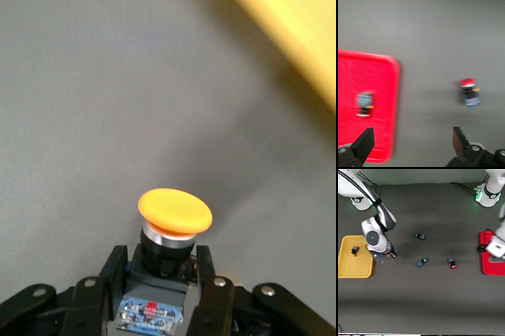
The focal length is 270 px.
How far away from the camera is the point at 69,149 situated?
0.674 feet

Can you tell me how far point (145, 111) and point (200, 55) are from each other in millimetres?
57

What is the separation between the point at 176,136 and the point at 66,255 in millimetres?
136

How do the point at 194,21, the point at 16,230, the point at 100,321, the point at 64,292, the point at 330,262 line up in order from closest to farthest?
1. the point at 100,321
2. the point at 64,292
3. the point at 194,21
4. the point at 16,230
5. the point at 330,262

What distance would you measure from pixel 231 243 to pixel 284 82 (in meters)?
0.139

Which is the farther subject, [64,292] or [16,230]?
[16,230]

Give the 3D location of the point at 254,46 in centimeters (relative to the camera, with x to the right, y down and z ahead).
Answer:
(6.2, -8.8, 19.4)

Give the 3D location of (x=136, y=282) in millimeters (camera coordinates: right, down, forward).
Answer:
(-16, 58, 137)

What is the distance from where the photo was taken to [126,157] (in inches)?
8.30

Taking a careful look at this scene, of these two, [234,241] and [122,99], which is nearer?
[122,99]

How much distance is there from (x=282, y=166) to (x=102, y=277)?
16.7 centimetres

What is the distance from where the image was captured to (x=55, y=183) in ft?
0.693

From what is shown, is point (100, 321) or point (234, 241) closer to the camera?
point (100, 321)

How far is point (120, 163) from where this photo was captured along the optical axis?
212 millimetres

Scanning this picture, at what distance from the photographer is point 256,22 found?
0.189 meters

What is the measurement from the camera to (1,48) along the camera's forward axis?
0.605ft

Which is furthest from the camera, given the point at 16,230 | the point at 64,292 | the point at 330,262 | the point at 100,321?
the point at 330,262

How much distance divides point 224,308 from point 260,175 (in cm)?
14.8

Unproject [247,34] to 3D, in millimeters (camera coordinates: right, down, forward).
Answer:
(57, -95, 191)

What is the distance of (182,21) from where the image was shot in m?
0.187

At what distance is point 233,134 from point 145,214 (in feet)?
0.375

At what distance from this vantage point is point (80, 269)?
0.762ft

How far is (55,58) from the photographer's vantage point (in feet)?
0.619
